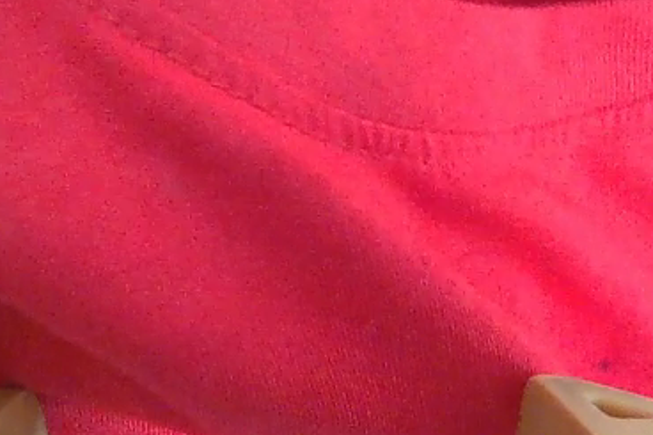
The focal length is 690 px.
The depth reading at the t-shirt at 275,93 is four inches.
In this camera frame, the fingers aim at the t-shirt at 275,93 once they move up.
